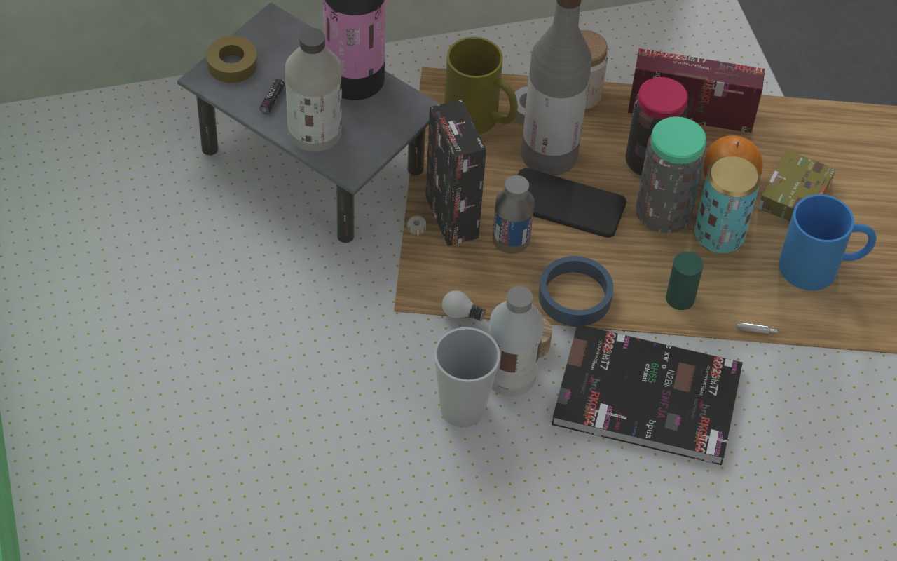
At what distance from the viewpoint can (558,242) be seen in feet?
7.901

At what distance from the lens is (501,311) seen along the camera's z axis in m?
2.178

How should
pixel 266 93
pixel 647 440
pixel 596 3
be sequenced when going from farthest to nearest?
pixel 596 3 → pixel 266 93 → pixel 647 440

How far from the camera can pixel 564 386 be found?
225.7 cm

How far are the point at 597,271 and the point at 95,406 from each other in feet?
2.098

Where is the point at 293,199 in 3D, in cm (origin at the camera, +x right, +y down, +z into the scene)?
(-20.1, -10.5, 243.6)

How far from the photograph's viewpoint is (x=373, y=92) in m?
2.372

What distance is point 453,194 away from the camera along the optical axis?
2.315 metres

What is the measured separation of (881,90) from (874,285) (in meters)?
1.383

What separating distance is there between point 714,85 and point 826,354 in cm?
39.7

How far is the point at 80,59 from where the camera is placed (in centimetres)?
268.8

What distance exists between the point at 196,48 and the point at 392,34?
0.294 meters

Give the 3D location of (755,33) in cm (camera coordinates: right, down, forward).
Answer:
(61.5, -49.4, 376.0)

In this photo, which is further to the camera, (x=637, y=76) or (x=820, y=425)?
(x=637, y=76)

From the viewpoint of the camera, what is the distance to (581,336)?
2302 millimetres

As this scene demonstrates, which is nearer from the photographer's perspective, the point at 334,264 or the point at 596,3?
the point at 334,264

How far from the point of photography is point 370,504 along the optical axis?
85.40 inches
